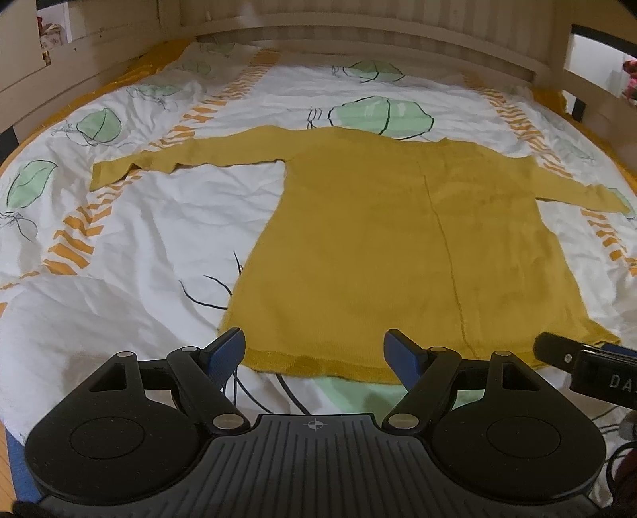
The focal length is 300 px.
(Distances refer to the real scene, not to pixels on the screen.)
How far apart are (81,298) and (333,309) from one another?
9.84 inches

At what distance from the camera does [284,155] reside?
1.433 feet

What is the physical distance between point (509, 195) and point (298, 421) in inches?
18.14

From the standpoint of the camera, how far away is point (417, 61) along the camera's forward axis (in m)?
1.004

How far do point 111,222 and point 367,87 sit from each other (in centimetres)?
76.0

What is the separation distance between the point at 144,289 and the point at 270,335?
0.138m

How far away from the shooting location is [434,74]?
0.908 meters

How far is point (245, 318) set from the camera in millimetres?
242

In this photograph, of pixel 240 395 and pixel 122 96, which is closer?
pixel 240 395

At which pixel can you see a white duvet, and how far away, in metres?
(139, 238), 0.294 metres

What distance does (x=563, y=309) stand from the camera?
0.232m

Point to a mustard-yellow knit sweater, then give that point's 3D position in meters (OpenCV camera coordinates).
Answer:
[398,238], at (0.089, -0.030, 0.309)

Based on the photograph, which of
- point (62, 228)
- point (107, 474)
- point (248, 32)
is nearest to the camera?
point (107, 474)

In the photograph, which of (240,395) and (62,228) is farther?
(62,228)

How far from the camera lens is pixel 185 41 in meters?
0.927

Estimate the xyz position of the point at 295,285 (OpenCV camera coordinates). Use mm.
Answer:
(-17, 17, 265)

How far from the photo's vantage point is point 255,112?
0.595 m

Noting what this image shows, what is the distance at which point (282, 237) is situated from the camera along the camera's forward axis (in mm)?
307

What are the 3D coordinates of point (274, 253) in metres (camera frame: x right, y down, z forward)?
(-0.040, -0.013, 0.291)
